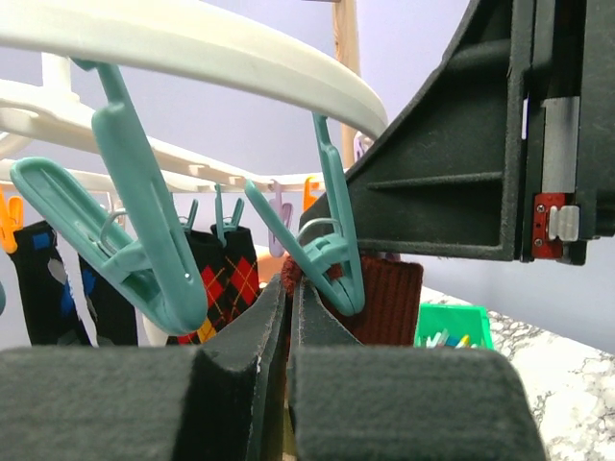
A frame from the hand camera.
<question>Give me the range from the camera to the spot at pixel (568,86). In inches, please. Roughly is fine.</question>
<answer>Looks like 4 inches.</answer>
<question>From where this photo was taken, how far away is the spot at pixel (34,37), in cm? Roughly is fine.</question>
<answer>Somewhere near 7 centimeters.</answer>
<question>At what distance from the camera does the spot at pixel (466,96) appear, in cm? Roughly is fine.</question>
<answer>That's 12 centimeters.</answer>
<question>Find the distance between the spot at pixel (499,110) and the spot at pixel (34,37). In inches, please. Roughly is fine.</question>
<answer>About 5 inches apart.</answer>
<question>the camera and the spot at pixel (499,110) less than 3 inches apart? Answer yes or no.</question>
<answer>No.</answer>
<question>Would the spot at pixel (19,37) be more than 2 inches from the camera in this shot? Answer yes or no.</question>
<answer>Yes.</answer>
